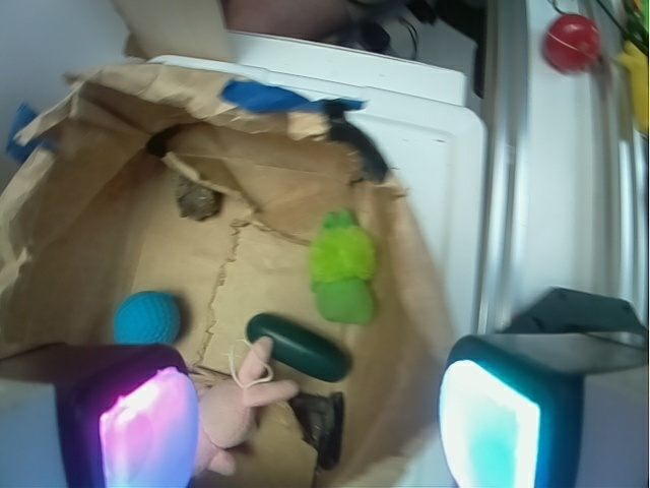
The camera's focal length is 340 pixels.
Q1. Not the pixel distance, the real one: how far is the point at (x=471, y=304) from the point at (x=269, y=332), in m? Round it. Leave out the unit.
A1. 0.15

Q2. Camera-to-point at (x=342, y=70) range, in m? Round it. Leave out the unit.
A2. 0.27

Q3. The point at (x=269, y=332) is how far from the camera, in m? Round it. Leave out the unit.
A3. 0.21

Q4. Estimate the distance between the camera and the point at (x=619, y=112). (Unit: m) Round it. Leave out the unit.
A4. 0.29

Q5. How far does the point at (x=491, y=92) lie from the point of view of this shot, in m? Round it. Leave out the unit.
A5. 0.28

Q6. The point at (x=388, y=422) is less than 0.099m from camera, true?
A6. No.

